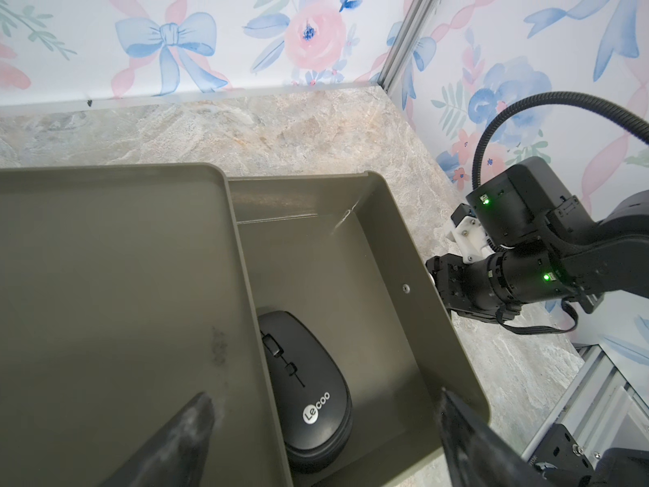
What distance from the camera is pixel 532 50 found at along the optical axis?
18.75 inches

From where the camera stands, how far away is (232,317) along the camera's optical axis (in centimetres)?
14.5

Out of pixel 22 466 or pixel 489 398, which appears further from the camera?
pixel 489 398

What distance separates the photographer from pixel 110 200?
15.1 cm

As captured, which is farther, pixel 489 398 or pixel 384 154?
pixel 384 154

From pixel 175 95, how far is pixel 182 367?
493 millimetres

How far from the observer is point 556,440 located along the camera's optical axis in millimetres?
387

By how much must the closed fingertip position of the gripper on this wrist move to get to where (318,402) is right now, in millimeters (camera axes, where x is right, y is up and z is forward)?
(-5, -42, 76)

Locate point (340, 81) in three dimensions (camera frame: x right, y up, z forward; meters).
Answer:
(0.039, 0.367, 0.665)

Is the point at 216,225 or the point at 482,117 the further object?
the point at 482,117

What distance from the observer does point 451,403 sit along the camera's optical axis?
85mm

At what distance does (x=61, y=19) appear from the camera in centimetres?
35.6

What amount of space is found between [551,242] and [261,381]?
0.249m

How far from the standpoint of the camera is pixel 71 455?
0.344 ft

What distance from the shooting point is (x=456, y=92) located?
601 millimetres

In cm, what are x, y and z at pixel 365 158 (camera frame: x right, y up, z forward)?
(8.3, 15.8, 54.8)

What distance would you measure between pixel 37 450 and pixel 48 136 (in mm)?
430

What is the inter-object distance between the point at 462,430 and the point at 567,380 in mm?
555

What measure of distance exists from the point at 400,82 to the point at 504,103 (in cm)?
26.9

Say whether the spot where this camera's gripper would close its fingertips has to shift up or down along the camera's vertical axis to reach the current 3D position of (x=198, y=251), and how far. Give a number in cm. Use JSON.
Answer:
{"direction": "up", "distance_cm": 4.8}

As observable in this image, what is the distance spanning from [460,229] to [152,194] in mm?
350

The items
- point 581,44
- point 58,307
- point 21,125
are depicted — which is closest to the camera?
point 58,307

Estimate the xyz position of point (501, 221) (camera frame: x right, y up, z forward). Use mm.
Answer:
(163, 18, 249)

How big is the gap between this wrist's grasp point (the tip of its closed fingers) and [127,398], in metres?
0.090

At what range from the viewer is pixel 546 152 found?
1.639 feet

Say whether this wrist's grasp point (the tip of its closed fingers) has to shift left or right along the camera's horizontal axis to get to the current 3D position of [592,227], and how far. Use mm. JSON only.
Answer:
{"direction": "right", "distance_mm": 218}

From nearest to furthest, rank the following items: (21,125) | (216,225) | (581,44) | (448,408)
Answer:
(448,408) → (216,225) → (21,125) → (581,44)
